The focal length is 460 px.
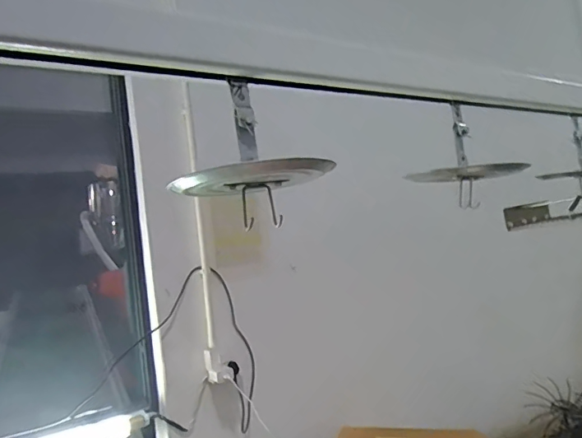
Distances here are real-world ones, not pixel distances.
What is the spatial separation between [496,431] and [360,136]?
1194 millimetres

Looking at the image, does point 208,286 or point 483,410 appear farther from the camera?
point 483,410

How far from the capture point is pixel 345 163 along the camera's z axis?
1188mm

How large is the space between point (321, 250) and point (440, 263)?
0.376 m

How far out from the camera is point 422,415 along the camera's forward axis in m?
1.448

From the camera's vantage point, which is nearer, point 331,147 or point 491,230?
point 331,147

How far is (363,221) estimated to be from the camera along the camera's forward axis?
1296 millimetres

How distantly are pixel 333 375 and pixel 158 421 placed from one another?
19.65 inches

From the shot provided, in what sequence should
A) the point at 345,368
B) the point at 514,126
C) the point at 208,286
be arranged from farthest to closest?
the point at 345,368
the point at 208,286
the point at 514,126

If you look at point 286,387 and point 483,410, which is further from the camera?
point 483,410

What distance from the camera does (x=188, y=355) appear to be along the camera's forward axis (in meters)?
1.179

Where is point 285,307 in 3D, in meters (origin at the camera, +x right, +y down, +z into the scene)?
(-0.015, 0.243, 1.271)

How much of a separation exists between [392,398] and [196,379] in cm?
61.3

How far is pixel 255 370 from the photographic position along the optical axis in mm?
1247

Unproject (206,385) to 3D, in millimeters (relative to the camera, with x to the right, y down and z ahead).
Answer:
(-218, 430, 1196)

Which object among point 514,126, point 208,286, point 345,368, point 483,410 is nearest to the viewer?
point 514,126

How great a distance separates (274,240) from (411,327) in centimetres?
51.9

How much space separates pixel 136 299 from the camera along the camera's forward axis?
120.1 cm

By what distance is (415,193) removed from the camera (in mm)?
1298

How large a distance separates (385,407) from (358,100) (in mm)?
920

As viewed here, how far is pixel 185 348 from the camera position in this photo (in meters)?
1.178

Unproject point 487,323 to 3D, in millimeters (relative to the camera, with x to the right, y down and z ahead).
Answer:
(602, 322, 1422)

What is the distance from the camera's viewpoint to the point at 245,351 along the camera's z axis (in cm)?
122.9
